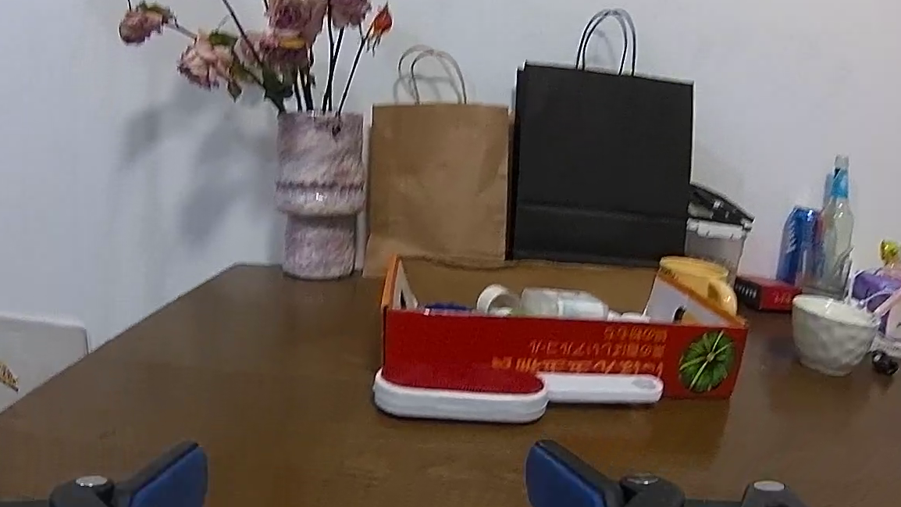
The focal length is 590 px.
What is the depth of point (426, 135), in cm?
82.8
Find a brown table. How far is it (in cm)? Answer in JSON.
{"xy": [247, 410], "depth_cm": 43.7}
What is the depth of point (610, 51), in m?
0.791
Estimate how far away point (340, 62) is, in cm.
86.4
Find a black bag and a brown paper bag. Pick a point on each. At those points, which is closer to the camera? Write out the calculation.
Black bag: at (603, 168), depth ~ 74.3 cm
Brown paper bag: at (439, 183), depth ~ 83.0 cm
Comparison: 74.3 < 83.0
Closer: black bag
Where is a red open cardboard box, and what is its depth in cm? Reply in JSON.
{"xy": [560, 351], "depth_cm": 45.6}
